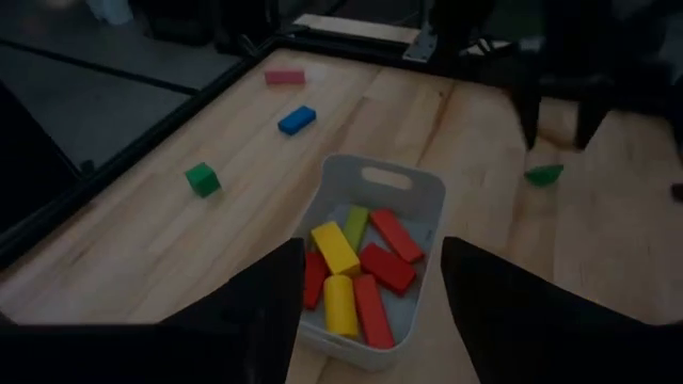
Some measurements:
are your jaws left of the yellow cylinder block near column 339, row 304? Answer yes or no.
no
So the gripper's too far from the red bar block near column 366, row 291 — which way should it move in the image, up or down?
down
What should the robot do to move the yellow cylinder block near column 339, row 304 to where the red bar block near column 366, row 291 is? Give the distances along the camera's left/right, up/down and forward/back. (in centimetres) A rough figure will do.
3 centimetres to the right, then 1 centimetre up, then 2 centimetres forward
